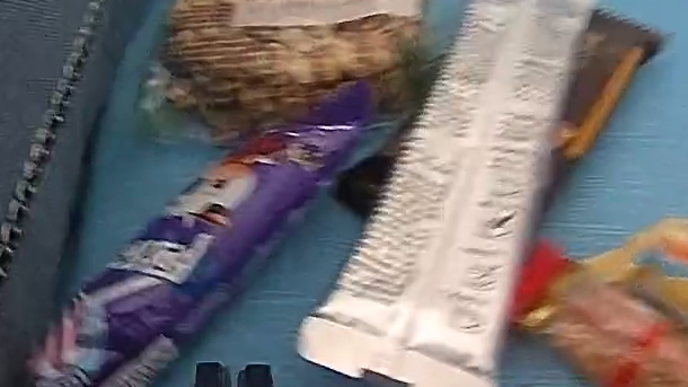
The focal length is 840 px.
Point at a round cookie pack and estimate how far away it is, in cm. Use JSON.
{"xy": [296, 31], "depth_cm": 23.4}
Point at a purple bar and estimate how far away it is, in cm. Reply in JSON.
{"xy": [195, 253], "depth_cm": 17.2}
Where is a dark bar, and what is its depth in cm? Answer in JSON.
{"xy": [607, 82], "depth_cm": 22.7}
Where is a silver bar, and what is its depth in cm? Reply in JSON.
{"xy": [470, 196], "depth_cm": 18.3}
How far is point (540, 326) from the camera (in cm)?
17.4
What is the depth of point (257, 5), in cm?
24.7
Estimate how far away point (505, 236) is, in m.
0.177
